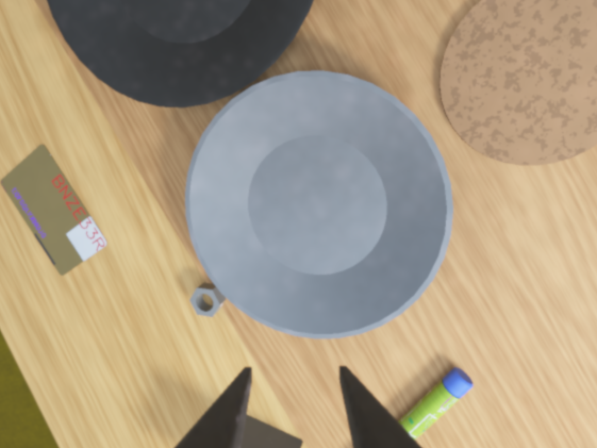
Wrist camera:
how far away is the card near [52, 211] from the camera in this shot
Measure in mm.
300 mm.

Say the depth of the coaster near [539, 68]. Measure in mm.
204 mm.

Estimate how far from the lens the plate near [318, 204] is. Measure in mm.
245 mm.

Of pixel [397, 212] and the nut near [202, 304], which one is farther from the camera?
The nut near [202, 304].

Say the depth of pixel [171, 163]. Measure in mm.
266 mm.

Next, the distance between the plate near [318, 204] and the marker near [436, 402]. Measure in mm.
135 mm.

Checking: how far is pixel [171, 163] from pixel [185, 115] in mm?
33 mm.

